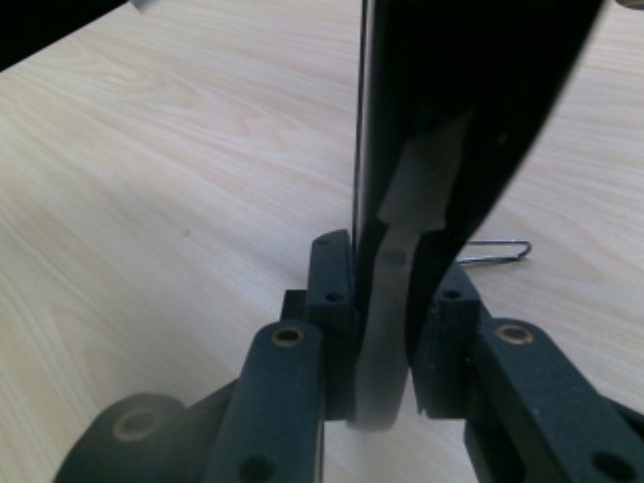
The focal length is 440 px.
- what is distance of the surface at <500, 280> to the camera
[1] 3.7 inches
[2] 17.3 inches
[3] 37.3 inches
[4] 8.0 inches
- 4
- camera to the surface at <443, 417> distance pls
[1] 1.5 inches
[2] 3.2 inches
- 2
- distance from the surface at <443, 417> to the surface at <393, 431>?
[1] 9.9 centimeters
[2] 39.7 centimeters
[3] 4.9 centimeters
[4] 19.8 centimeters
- 1
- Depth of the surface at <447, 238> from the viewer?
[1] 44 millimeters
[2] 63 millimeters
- 2
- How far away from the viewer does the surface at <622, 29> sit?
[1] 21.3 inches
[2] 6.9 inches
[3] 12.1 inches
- 3
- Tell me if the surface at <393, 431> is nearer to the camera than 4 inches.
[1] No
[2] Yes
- 1
